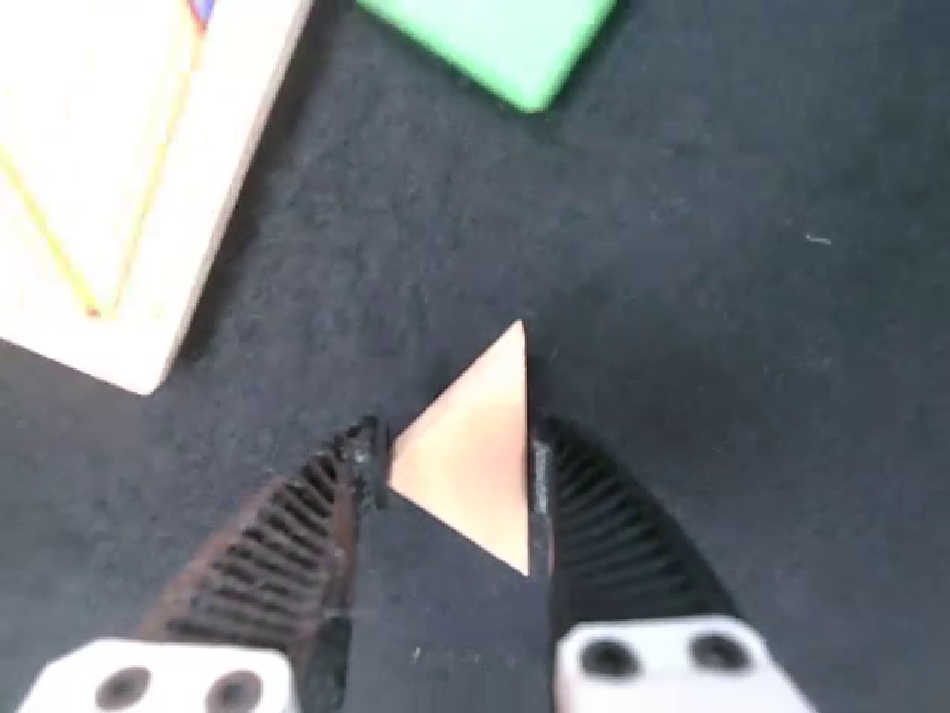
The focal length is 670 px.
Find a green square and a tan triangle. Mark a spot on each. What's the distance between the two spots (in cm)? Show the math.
Green square: pixel (520, 48), depth ≈ 10.0 cm
Tan triangle: pixel (460, 464), depth ≈ 12.6 cm
Gap in the image plane ≈ 6.6 cm
Depth gap = 12.6 − 10.0 = 2.6 cm
Total distance = √(gap in the image plane² + depth gap²) = √(6.6² + 2.6²) = 7.1 cm
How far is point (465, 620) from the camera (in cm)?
15.6
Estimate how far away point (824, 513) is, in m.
0.144
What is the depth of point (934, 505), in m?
0.143
